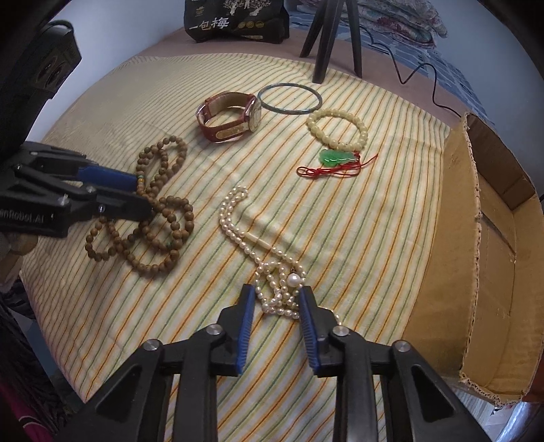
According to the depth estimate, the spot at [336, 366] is 6.2 centimeters from the camera.
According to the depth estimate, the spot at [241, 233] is 13.2 centimeters from the camera.
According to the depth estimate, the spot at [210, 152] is 15.7 centimeters from the camera.
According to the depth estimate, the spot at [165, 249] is 12.8 centimeters from the camera.
